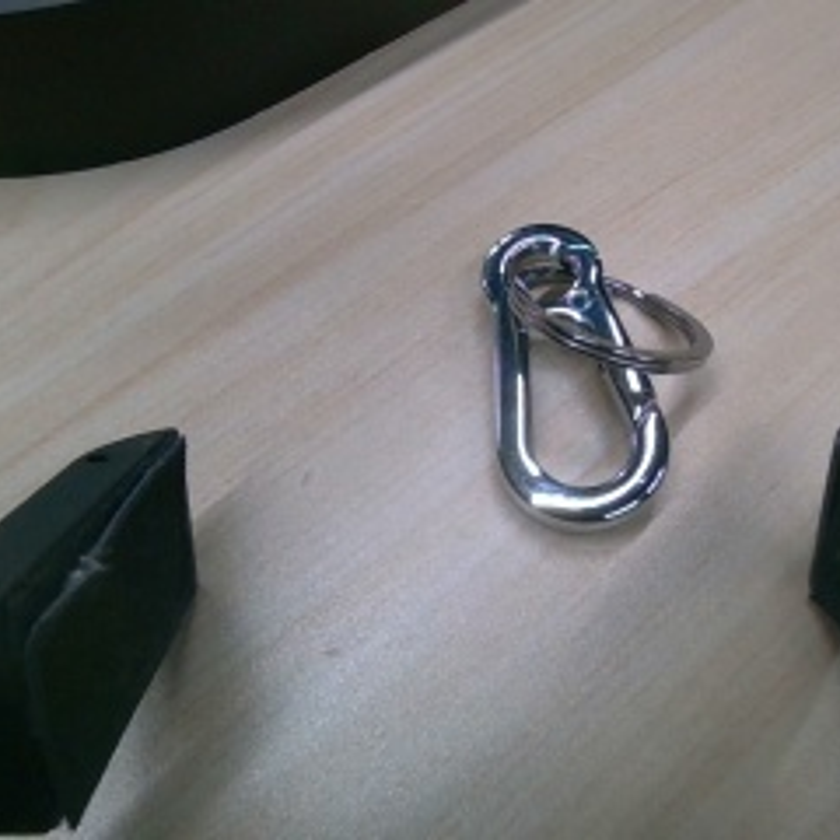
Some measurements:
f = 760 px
### distance from camera to the small silver clip in cm?
12.3 cm

### Quick check: width of the small silver clip in cm?
3.0 cm

